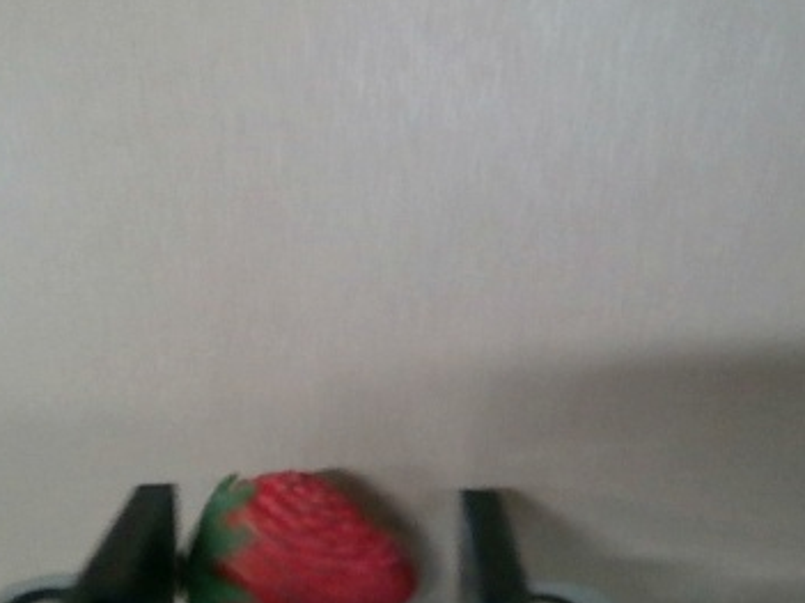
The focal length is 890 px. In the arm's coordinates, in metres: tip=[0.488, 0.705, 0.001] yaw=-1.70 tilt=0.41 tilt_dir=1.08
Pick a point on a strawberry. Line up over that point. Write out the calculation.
Strawberry: pixel (290, 569)
Going straight down, the gripper lands at: (321, 535)
Gap right in the picture: about 0.001 m
Gap up in the picture: about 0.000 m
Picture right, in the arm's axes = (cos(yaw), sin(yaw)) = (cos(-1.70), sin(-1.70)) = (-0.129, -0.992)
Picture up, in the arm's axes = (-sin(yaw), cos(yaw)) = (0.992, -0.129)
Move = gap right * picture right + gap up * picture up = 0.001 * (-0.129, -0.992) + 0.000 * (0.992, -0.129) = (0.000, -0.001) m
Target = tip + move = (0.488, 0.705) + (0.000, -0.001) = (0.488, 0.704) m
Distance to move = sqrt(0.000^2 + (-0.001)^2) = 0.001 m
Lined up before the move (within 0.02 m)? 0.001 < 0.02, so yes
